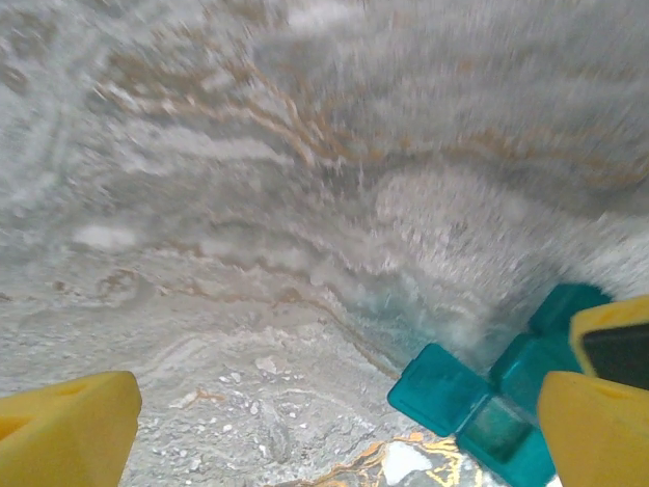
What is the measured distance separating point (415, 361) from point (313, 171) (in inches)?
3.97

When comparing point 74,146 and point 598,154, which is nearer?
point 598,154

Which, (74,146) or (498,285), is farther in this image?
(74,146)

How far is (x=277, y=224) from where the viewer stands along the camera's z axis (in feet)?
0.65

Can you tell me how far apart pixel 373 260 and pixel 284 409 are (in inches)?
3.21

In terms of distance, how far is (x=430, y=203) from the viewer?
0.631 feet

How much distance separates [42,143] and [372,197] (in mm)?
175

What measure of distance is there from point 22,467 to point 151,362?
145mm

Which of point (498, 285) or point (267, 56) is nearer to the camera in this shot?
point (498, 285)

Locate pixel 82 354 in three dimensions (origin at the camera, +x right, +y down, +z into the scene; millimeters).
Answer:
(-120, 55, 202)

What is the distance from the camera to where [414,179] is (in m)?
0.19

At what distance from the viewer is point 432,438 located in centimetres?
18.3

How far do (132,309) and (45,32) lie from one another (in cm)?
15.8

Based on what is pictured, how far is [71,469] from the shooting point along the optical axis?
7.2 cm

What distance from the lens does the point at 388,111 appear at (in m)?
0.20

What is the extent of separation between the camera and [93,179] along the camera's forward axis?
210 millimetres

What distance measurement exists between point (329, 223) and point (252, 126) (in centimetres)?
6.3

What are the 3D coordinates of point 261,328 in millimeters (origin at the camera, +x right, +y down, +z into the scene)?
(-30, 41, 195)

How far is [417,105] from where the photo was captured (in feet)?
0.65

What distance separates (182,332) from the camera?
0.20 meters

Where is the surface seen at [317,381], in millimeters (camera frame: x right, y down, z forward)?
(-3, 64, 190)
